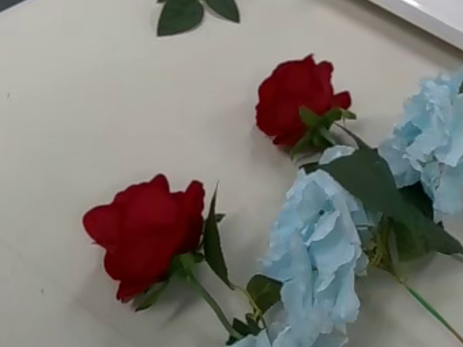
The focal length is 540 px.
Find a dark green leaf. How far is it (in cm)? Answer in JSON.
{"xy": [219, 2], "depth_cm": 62.8}
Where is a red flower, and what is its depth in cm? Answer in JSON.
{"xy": [140, 232], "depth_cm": 35.2}
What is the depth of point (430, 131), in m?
0.392
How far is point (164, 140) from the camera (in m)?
0.483
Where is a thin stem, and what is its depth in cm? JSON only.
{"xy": [413, 293], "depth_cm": 42.9}
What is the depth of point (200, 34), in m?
0.588
